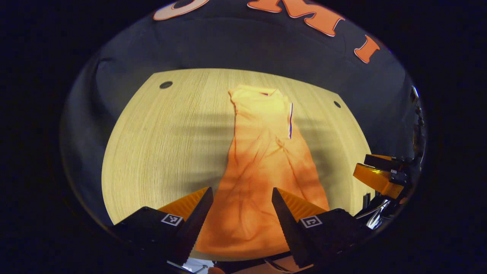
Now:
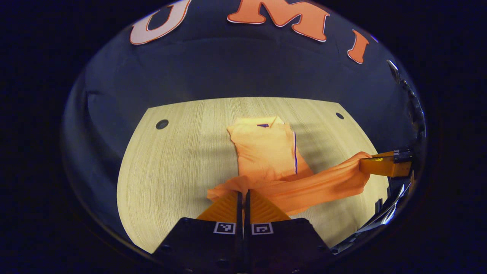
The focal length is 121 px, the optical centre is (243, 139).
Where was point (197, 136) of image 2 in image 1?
[199, 96]
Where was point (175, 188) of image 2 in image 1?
[168, 137]
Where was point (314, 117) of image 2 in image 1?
[312, 99]
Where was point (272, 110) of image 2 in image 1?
[273, 85]
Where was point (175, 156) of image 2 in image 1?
[174, 110]
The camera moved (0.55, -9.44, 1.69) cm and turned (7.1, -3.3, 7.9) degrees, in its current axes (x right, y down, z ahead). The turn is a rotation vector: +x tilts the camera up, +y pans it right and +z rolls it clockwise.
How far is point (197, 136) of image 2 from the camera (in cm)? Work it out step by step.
Same point in image 1: (199, 96)
Lens distortion: too large to triangulate
Depth by eye ≈ 40.9 cm
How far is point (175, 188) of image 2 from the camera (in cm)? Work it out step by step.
Same point in image 1: (168, 137)
Lens distortion: too large to triangulate
Depth by eye ≈ 27.0 cm
